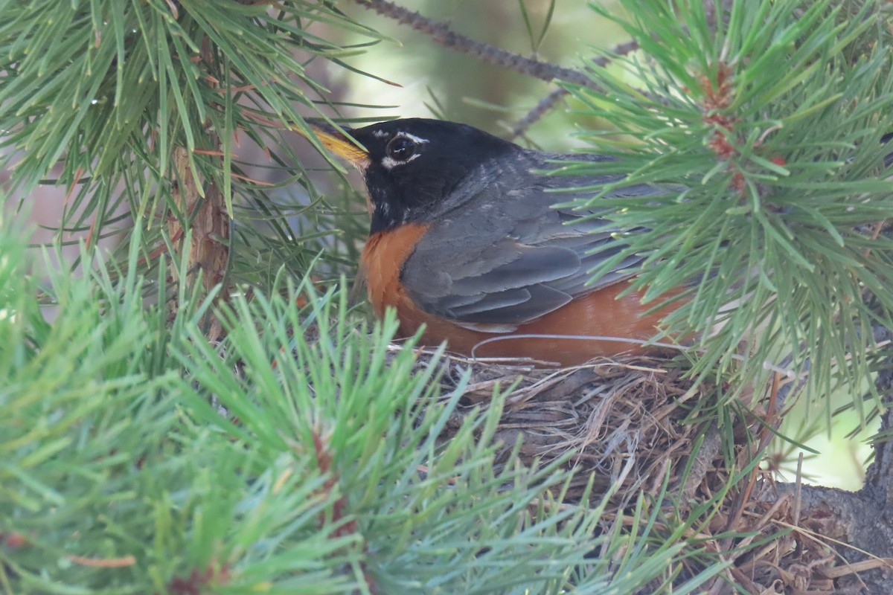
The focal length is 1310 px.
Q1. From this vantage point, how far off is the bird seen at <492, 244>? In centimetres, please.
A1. 42.3 cm.

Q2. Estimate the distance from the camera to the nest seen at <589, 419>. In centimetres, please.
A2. 37.2 cm.

